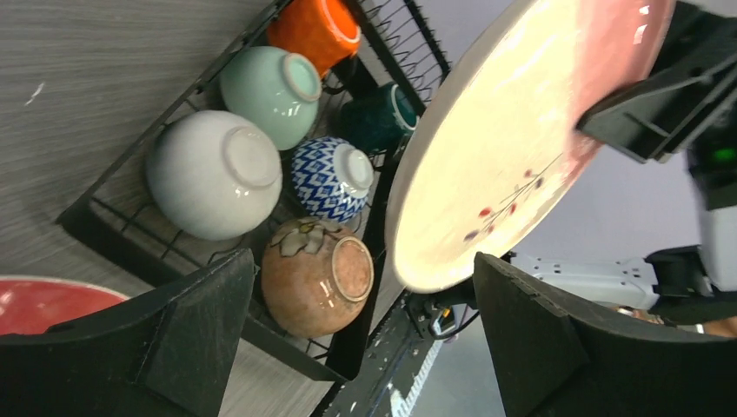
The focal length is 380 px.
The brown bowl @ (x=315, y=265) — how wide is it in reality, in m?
~0.115 m
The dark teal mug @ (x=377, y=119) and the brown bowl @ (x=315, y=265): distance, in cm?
~24.3 cm
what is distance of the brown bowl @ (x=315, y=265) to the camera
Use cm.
~35.2 cm
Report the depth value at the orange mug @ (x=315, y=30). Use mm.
~425 mm
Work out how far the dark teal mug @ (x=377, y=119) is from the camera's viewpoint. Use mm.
~510 mm
